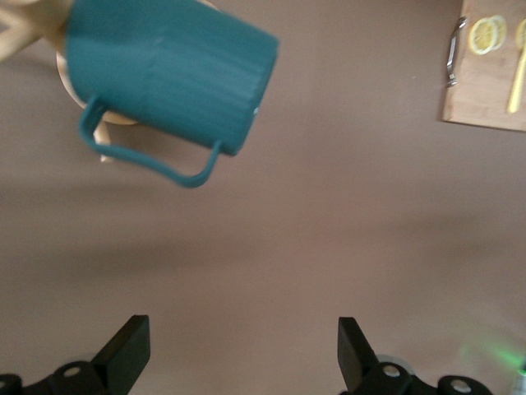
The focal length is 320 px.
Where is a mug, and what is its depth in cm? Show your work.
Pixel: (177, 66)
Edge pixels: (65, 45), (253, 118)
Apparent size = √((253 - 65)² + (118 - 45)²) = 202 px
Actual size ≈ 10.1 cm
Depth = focal length · actual size / apparent size = 320 · 10.1 / 202 = 16.0 cm
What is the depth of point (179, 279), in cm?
46.9
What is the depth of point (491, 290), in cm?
79.4
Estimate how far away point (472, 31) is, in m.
0.557
